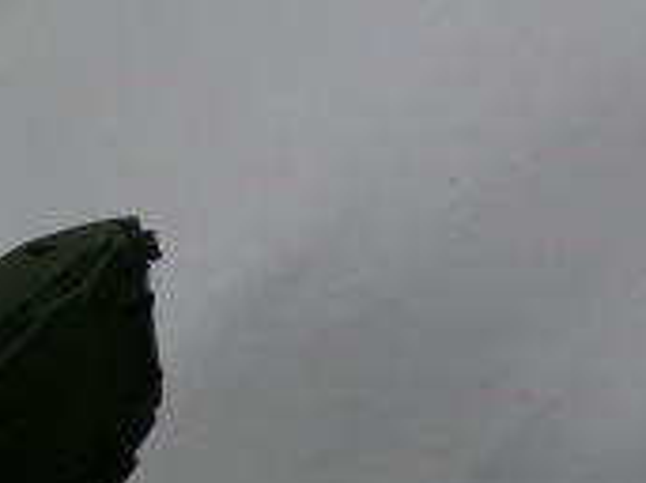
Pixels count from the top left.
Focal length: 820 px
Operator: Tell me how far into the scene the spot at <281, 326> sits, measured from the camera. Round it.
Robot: The camera sees the spot at <281, 326> at a depth of 16cm.
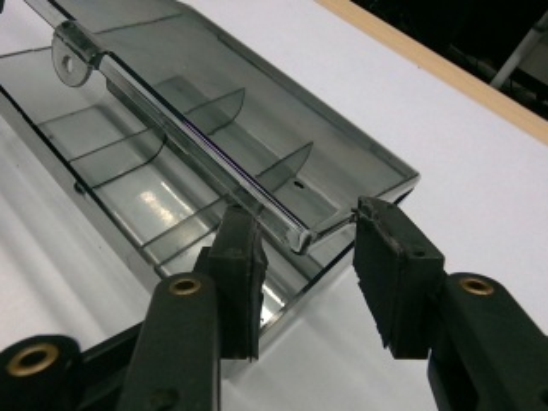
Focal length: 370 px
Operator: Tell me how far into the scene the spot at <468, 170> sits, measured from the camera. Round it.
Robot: The camera sees the spot at <468, 170> at a depth of 28cm.
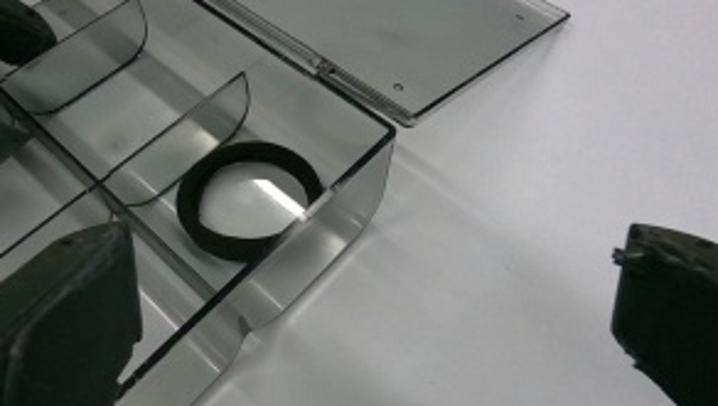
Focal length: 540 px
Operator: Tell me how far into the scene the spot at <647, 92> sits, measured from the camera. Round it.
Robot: The camera sees the spot at <647, 92> at a depth of 21cm.
